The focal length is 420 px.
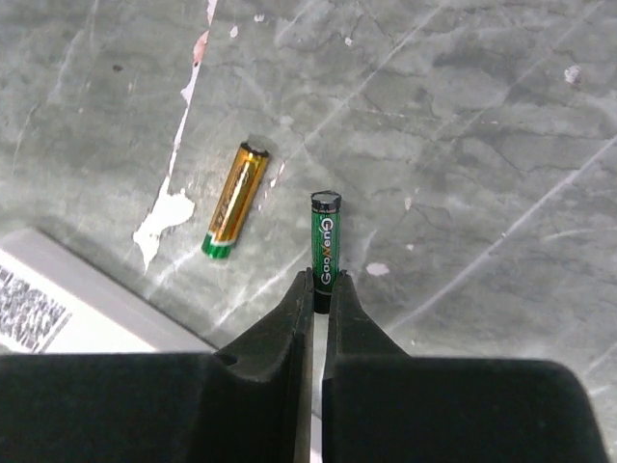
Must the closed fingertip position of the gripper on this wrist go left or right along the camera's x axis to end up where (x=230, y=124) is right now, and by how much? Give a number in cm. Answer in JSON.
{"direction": "left", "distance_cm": 3.3}

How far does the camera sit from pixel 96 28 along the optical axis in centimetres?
13.7

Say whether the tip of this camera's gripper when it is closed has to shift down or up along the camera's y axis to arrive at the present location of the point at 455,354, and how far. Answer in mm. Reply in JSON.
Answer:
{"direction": "down", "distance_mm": 34}

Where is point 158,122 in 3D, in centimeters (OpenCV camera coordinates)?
(-5.1, -3.7, 14.6)

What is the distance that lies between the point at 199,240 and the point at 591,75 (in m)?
0.149

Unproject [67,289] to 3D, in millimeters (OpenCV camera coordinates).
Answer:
(-83, 20, 150)

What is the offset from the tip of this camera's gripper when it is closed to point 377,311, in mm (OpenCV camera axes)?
(22, 14, 19)

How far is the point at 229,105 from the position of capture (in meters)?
0.143

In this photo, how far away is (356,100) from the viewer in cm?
13.9

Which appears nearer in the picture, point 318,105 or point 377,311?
point 318,105

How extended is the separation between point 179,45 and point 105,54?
25mm

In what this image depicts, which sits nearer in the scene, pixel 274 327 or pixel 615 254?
pixel 274 327

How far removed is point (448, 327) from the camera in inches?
6.65

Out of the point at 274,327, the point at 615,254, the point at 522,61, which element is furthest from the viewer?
the point at 615,254

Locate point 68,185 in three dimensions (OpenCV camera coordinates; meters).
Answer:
(-0.086, -0.017, 0.157)

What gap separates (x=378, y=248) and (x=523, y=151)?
62 millimetres

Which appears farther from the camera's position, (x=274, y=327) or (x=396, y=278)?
(x=396, y=278)

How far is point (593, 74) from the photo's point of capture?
5.12 inches

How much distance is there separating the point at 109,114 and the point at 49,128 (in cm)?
2.2

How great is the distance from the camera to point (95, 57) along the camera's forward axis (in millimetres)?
140

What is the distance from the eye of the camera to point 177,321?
17.6 cm

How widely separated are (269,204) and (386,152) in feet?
0.150

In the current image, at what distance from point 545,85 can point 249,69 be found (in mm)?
98

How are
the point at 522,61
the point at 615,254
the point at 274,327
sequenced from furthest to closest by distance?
1. the point at 615,254
2. the point at 522,61
3. the point at 274,327

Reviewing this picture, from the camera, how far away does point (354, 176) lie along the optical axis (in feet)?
0.487

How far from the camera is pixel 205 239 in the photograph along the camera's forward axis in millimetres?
152

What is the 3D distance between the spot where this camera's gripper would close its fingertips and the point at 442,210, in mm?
50
